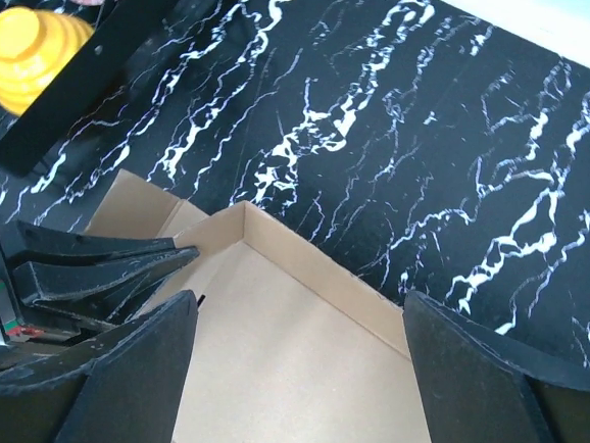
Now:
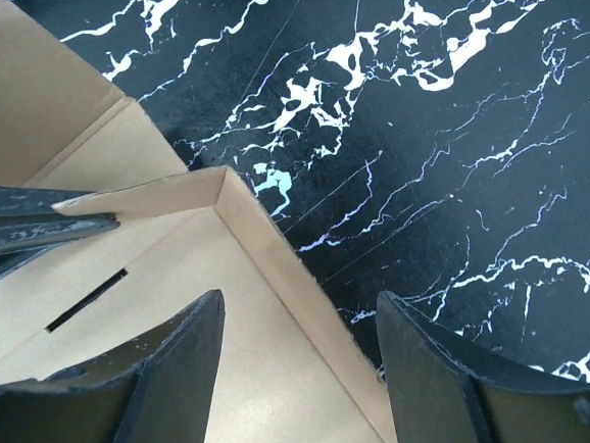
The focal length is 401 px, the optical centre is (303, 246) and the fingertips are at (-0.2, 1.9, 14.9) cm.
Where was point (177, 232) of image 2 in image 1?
[226, 261]
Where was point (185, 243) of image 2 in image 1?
[232, 266]
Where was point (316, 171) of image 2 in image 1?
[288, 215]
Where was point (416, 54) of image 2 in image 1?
[320, 135]
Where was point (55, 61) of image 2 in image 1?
[147, 190]
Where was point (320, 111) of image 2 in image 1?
[278, 183]
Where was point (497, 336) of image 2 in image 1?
[427, 267]
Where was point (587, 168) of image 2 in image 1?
[438, 158]
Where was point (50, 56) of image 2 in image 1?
[145, 189]
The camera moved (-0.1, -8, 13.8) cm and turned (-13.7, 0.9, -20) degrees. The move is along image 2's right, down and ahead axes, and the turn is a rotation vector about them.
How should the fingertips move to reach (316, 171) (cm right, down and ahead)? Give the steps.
Same point in image 1: (288, 215)
Lens distortion: small
With the camera's turn undone = (288, 215) rotated by (13.7, -0.9, 20) degrees = (310, 112)
Shift in y = 112 − 171 = -59 px
Pixels from centre = 112 − 246 = -134 px
Depth = (focal length × move down − pixels from centre × move ahead) ÷ shift = (401 × (-8) − (-134) × 13.8) ÷ (-59) = (-3208 − (-1849.2)) ÷ (-59) = -1358.8 ÷ (-59) = 23.0 cm
Right of the camera = (x − centre x) × depth ÷ focal length = (316 − 303) × 23.0 ÷ 401 = 0.7 cm
Down from the camera = (y − centre y) × depth ÷ focal length = (171 − 246) × 23.0 ÷ 401 = -4.3 cm
Offset = (right, down, depth) − fingertips = (0.7, -4.3, 23.0) − (-0.2, 1.9, 14.9) = (0.9, -6.2, 8.1) cm
Between the fingers? no
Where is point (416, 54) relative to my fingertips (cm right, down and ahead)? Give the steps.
Same point in image 1: (320, 135)
Lens distortion: small
With the camera's turn undone = (320, 135) rotated by (13.7, -0.9, 20) degrees = (373, 38)
Shift in x = 373 − 416 = -43 px
Pixels from centre = 373 − 303 = 70 px
Depth = (focal length × move right − pixels from centre × move ahead) ÷ shift = (401 × (-0.1) − 70 × 13.8) ÷ (-43) = (-40.1 − 966) ÷ (-43) = -1006.1 ÷ (-43) = 23.4 cm
Right of the camera = (x − centre x) × depth ÷ focal length = (416 − 303) × 23.4 ÷ 401 = 6.6 cm
Down from the camera = (y − centre y) × depth ÷ focal length = (54 − 246) × 23.4 ÷ 401 = -11.2 cm
Offset = (right, down, depth) − fingertips = (6.6, -11.2, 23.4) − (-0.2, 1.9, 14.9) = (6.8, -13.1, 8.5) cm
Between the fingers? no
